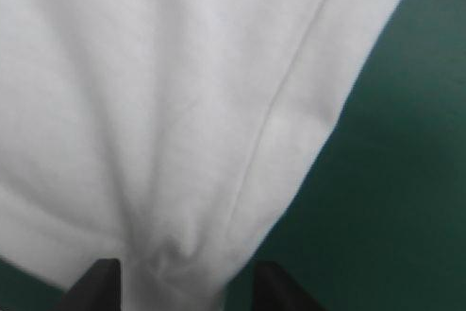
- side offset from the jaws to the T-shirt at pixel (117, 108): 17 millimetres left
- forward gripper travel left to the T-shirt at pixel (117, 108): 12 millimetres
